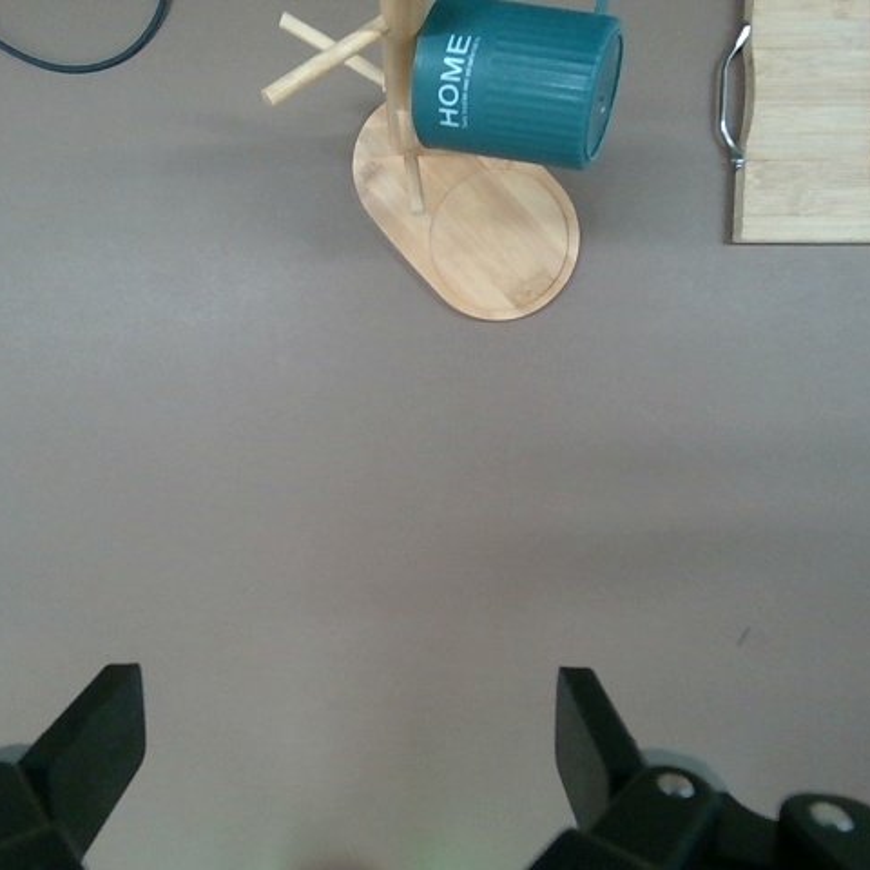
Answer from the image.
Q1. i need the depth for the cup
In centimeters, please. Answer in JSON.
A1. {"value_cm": 35.9}

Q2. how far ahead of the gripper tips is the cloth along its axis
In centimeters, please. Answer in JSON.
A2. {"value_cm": null}

